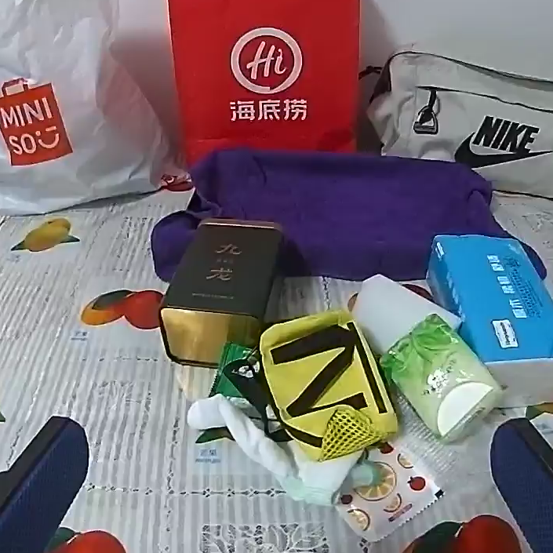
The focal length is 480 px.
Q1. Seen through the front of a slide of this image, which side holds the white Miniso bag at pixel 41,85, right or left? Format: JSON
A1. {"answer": "left"}

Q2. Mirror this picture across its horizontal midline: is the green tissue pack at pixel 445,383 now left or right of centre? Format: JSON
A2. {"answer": "right"}

